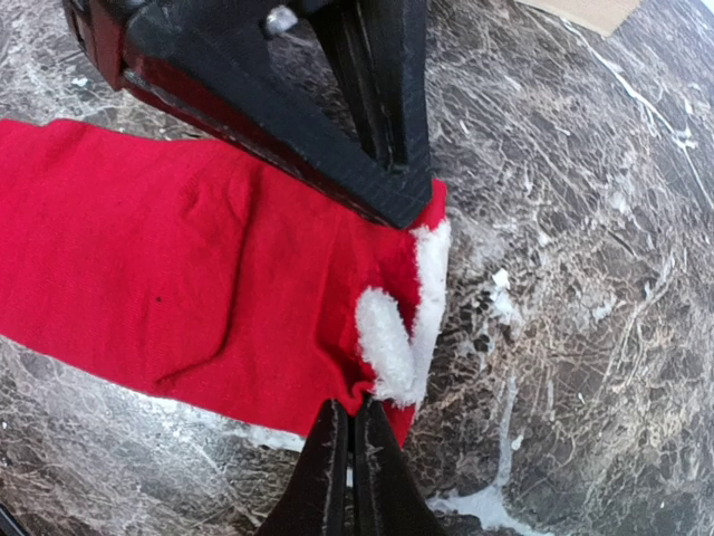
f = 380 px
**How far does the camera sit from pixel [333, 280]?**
I'd say 10.8 centimeters.

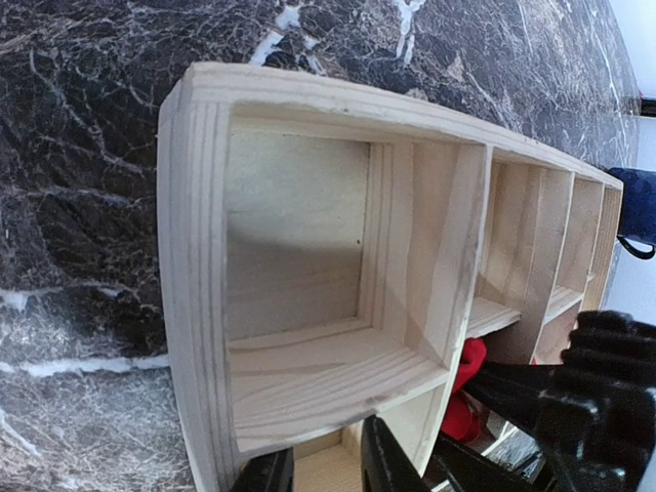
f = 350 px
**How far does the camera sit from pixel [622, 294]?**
I'd say 51.3 centimeters.

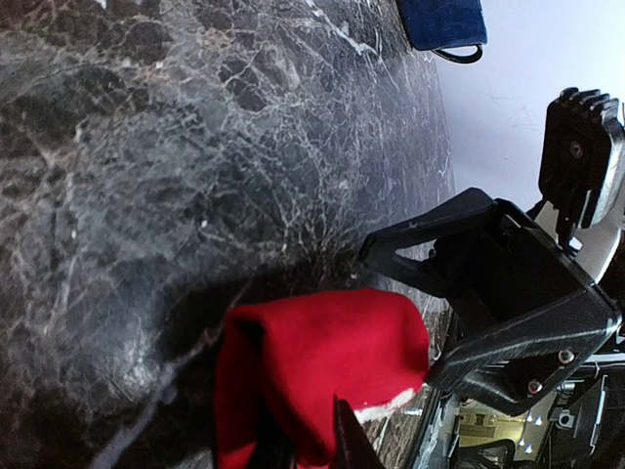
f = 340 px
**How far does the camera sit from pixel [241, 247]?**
I'd say 8.6 centimeters.

